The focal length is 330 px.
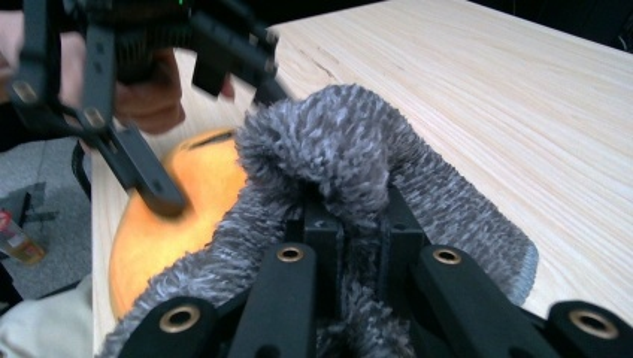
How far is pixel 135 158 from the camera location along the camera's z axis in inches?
4.94

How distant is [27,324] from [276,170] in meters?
0.299

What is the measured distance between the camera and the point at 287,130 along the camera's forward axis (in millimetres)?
83

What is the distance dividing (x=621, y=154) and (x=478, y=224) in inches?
9.84

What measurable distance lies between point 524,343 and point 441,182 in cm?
7.5

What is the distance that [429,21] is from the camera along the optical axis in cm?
49.7

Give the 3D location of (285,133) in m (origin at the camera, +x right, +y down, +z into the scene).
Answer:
(-0.008, -0.012, 0.083)

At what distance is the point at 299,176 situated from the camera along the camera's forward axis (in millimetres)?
84

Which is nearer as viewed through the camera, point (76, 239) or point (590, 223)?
point (590, 223)

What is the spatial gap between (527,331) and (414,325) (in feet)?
0.078

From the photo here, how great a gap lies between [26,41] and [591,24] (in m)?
1.715

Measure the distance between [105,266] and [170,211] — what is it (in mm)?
136

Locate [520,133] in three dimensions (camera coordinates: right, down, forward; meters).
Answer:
(0.185, -0.041, 0.292)

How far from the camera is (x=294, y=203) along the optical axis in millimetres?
89

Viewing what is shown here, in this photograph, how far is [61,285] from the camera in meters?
0.960

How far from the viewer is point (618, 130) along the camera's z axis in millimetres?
288

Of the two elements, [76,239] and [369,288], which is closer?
[369,288]

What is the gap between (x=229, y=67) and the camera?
0.577ft

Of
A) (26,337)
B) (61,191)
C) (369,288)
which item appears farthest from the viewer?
(61,191)

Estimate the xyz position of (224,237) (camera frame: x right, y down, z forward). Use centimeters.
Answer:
(-2.4, 1.6, 8.7)

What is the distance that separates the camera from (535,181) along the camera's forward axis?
0.815 feet

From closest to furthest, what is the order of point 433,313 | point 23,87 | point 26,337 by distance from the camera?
point 433,313 → point 23,87 → point 26,337
